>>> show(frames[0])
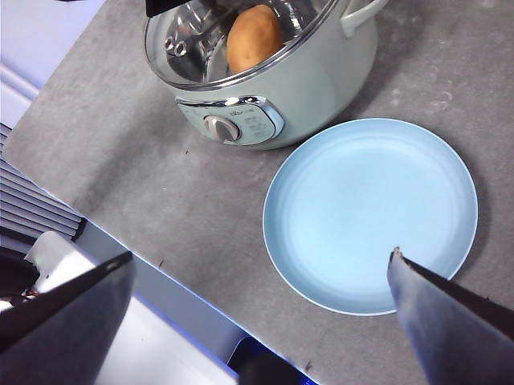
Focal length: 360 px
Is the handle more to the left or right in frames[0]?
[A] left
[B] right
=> B
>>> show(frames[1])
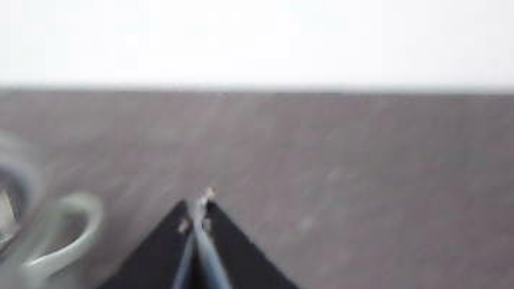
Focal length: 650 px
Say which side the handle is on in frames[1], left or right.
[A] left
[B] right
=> A
